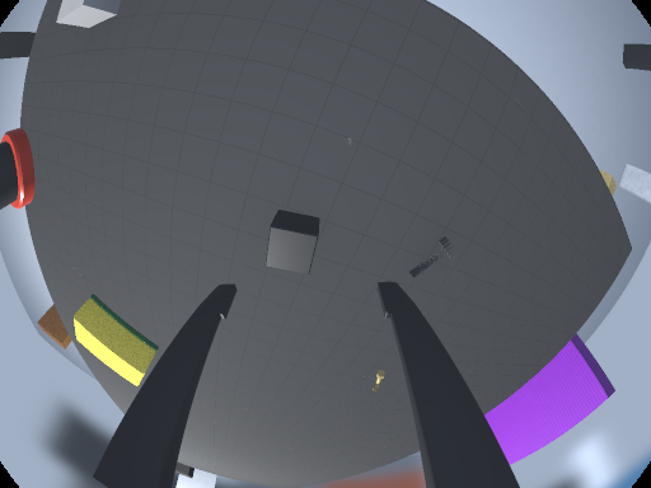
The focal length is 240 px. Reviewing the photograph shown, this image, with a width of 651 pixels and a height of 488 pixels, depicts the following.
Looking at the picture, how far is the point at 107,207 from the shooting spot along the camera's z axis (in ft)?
0.435

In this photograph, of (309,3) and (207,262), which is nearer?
(309,3)

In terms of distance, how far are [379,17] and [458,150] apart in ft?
0.284

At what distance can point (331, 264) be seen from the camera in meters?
0.154

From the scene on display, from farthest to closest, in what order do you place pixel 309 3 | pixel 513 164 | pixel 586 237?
pixel 586 237
pixel 513 164
pixel 309 3

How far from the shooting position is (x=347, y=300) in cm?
16.8

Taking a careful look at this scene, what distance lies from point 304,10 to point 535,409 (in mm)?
1293

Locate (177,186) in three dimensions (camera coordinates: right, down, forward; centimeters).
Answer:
(-9.1, -3.6, 12.8)

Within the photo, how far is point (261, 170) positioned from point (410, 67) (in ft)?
0.323

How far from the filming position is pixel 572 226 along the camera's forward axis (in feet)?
0.453

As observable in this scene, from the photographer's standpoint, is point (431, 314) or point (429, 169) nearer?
point (429, 169)

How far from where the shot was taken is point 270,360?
205mm

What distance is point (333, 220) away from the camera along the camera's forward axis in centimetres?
14.0

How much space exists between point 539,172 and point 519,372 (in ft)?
1.038

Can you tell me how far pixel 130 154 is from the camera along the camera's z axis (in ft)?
0.381

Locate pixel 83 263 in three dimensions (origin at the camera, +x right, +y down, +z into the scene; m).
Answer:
(-0.244, 0.020, 0.158)

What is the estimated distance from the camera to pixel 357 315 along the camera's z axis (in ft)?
0.576
